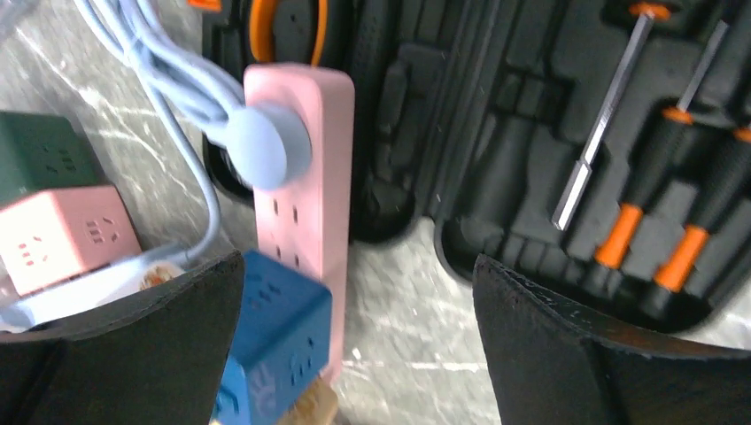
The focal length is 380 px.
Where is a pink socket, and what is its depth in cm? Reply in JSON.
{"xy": [301, 210], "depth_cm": 18.2}
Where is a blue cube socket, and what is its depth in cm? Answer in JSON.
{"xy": [277, 360], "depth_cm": 16.6}
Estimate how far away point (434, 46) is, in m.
0.198
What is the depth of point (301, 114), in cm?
16.0
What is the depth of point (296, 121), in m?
0.158
